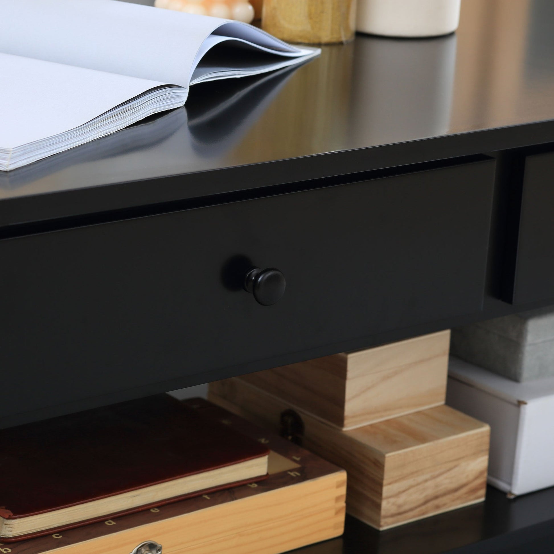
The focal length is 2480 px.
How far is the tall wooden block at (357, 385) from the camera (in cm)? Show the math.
Endpoints: (241, 377), (449, 331)
Real span: about 17.9 cm
Span in pixels = sqrt((449 - 241)^2 + (377 - 331)^2) = 213 px
Distance from the camera = focal length * real span / span in pixels = 2480 * 17.9 / 213 = 208.4 cm
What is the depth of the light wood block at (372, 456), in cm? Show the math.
Endpoints: (208, 398), (489, 433)
Real span: about 23.5 cm
Span in pixels = sqrt((489 - 208)^2 + (433 - 398)^2) = 283 px
Distance from the camera = focal length * real span / span in pixels = 2480 * 23.5 / 283 = 205.9 cm
